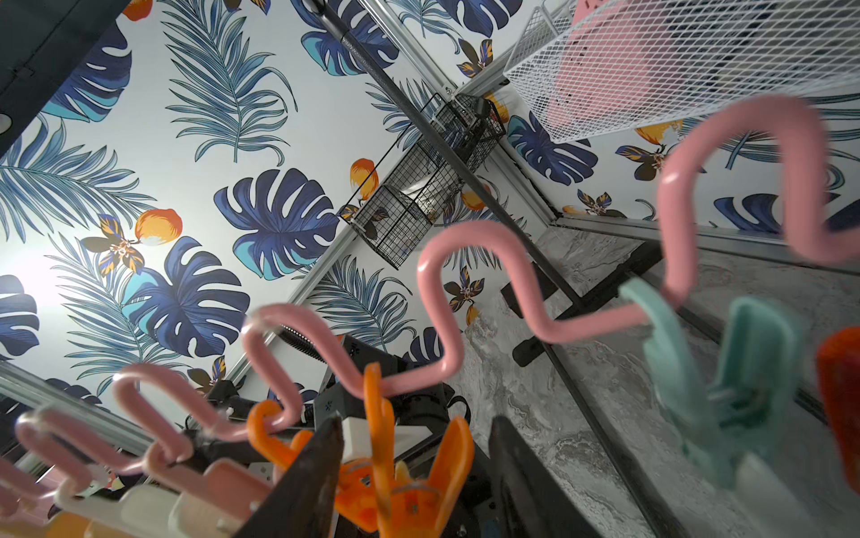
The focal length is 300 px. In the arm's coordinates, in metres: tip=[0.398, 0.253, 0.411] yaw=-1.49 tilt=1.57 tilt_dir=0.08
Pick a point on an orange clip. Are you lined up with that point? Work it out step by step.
Orange clip: pixel (354, 497)
Where the gripper would land if lowered vertically: (419, 435)
Gap right in the image ≈ -0.039 m
Gap up in the image ≈ 0.000 m
Image right, in the arm's axes = (cos(yaw), sin(yaw)) = (cos(-1.49), sin(-1.49)) = (0.081, -0.997)
Image up, in the arm's axes = (-sin(yaw), cos(yaw)) = (0.997, 0.081)
Move = gap right · image right + gap up · image up = -0.039 · (0.081, -0.997) + 0.000 · (0.997, 0.081) = (-0.003, 0.039) m
New position = tip + move = (0.398, 0.253) + (-0.003, 0.039) = (0.395, 0.292) m
Distance to move = √((-0.003)² + 0.039²) = 0.039 m
Lined up (within 0.02 m)? 0.039 ≥ 0.02, so no
